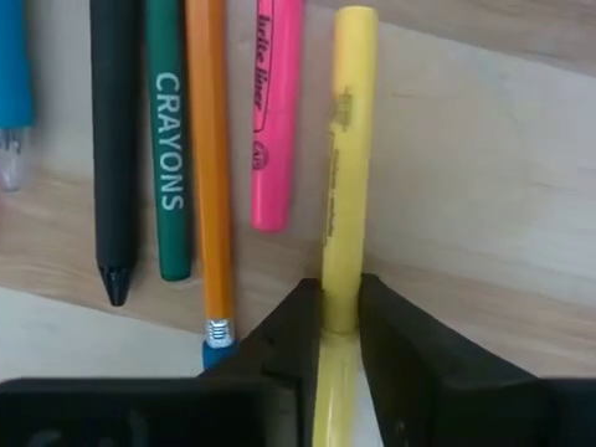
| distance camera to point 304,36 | 8.0 cm |
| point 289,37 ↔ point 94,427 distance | 7.1 cm |
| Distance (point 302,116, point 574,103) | 5.9 cm |
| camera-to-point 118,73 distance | 8.1 cm |
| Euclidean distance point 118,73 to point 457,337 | 8.2 cm |
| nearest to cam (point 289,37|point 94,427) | point 94,427 |
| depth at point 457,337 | 7.2 cm |
